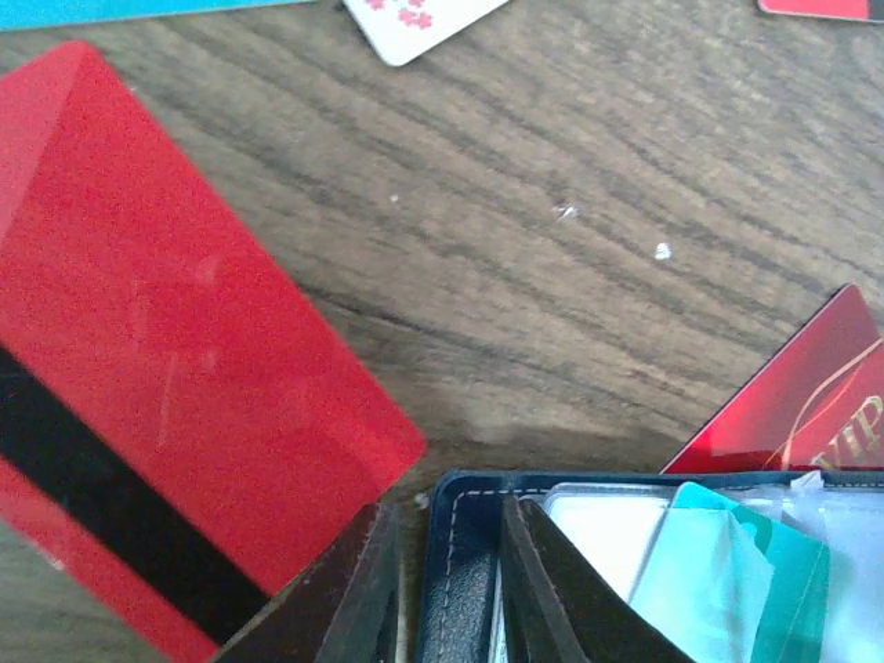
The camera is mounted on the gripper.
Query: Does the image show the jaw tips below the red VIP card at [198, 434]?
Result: yes
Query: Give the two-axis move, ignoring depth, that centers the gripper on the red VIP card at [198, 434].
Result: left: 4.1 centimetres, up: 2.1 centimetres
